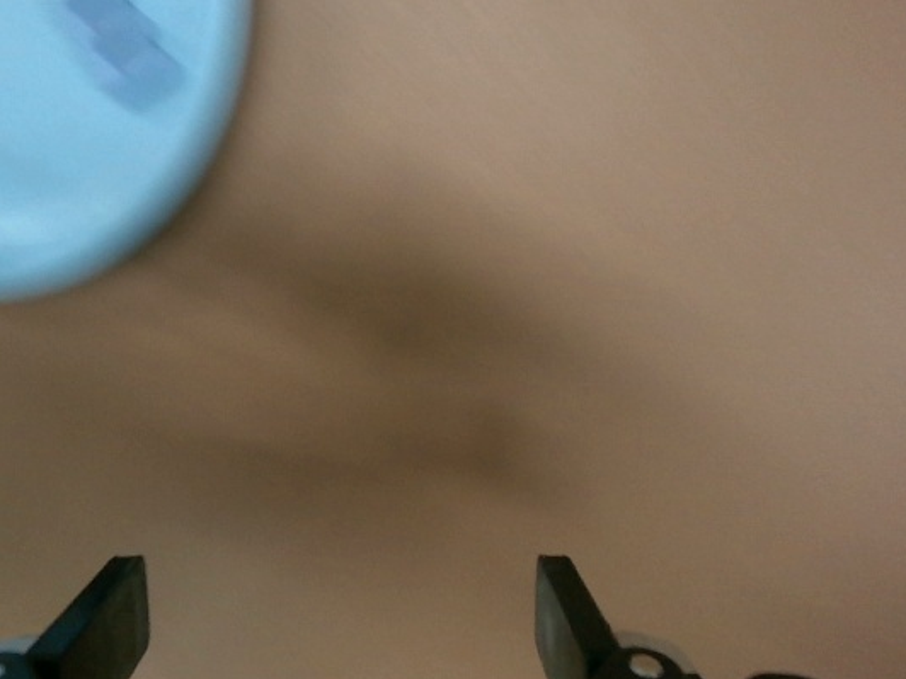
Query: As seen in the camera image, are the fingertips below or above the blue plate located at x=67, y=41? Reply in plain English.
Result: The fingertips appear below the blue plate located at x=67, y=41 in the camera image.
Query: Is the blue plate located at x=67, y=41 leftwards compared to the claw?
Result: Yes.
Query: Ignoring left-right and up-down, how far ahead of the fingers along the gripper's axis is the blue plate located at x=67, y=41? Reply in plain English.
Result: Counting only the direction the gripper points, the blue plate located at x=67, y=41 is ahead of the jaw tips by 55 millimetres.
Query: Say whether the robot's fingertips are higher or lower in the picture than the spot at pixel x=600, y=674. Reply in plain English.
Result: The robot's fingertips are higher in the picture.
